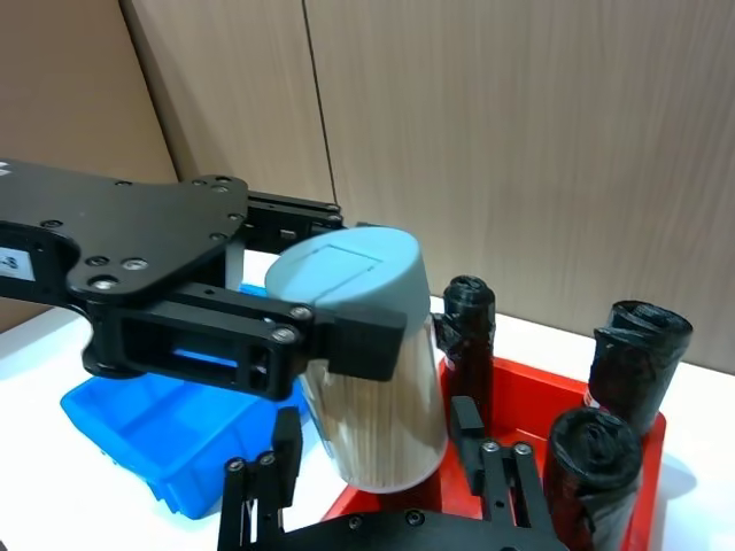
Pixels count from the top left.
The camera is separated from point (405, 230) by 60.9 cm.
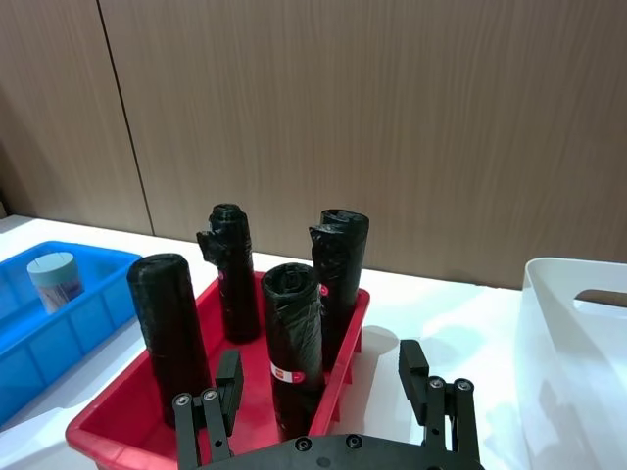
The camera is separated from the blue box at (24, 338) by 36.0 cm.
